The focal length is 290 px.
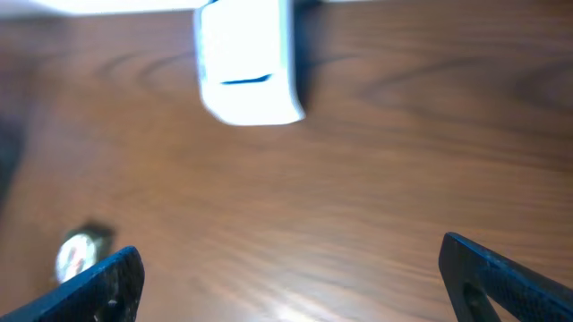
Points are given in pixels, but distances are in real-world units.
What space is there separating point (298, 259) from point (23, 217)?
18.09 inches

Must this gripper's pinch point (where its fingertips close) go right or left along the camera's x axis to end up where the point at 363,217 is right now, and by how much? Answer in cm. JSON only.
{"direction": "right", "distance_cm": 7.7}

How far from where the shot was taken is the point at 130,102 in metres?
0.415

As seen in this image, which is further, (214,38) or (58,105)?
(58,105)

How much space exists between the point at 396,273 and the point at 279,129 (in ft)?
0.607

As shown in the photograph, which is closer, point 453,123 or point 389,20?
point 453,123

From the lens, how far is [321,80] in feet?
1.039

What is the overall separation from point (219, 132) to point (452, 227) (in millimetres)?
263

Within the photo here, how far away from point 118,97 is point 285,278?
35.0cm

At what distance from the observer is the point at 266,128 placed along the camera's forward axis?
1.086ft

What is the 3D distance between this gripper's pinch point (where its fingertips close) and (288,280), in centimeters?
22.0

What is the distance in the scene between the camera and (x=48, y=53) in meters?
0.507

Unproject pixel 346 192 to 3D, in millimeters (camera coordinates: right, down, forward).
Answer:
(62, 33, 290)

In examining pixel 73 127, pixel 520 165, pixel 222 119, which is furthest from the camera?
pixel 73 127

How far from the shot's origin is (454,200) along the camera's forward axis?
25.6 centimetres

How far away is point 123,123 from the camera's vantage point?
413 mm

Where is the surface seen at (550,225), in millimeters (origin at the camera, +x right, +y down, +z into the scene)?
(213, 53, 231)

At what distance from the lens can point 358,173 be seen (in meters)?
0.288

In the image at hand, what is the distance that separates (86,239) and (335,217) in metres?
0.320

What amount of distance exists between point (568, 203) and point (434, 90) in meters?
0.138

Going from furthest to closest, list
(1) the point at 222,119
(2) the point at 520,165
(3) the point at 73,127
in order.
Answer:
1. (3) the point at 73,127
2. (1) the point at 222,119
3. (2) the point at 520,165

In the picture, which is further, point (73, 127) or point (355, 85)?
point (73, 127)

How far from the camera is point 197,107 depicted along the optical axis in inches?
14.58

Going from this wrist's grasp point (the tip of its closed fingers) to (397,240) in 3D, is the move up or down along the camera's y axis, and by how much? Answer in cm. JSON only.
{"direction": "down", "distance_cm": 4.0}

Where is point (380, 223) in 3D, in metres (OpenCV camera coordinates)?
(0.092, 0.060, 0.275)

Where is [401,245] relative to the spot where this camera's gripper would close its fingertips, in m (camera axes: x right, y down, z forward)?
(0.108, 0.044, 0.171)

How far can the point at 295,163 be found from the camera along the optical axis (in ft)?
1.026
